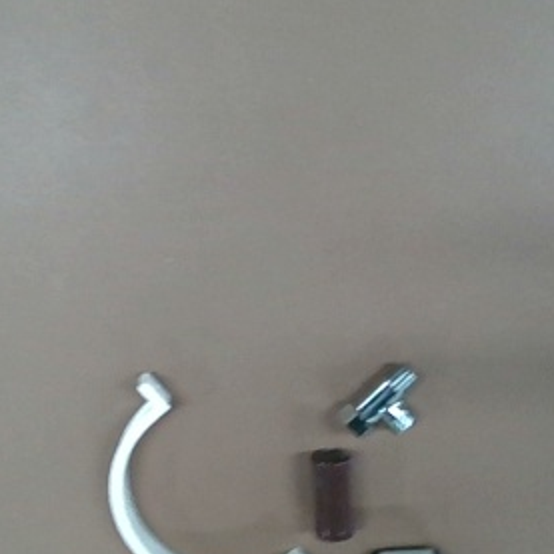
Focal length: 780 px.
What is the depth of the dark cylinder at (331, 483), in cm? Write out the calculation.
Physical span ≈ 6.5 cm
Opposite edges: (330, 448), (335, 540)
Span in pixels = √((335 − 330)² + (540 − 448)²) = 92 px
Distance from the camera = focal length × physical span / span in pixels = 780 × 6.5 / 92 = 55.1 cm
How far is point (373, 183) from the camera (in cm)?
53.0
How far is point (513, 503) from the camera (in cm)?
57.5
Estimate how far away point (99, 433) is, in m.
0.572
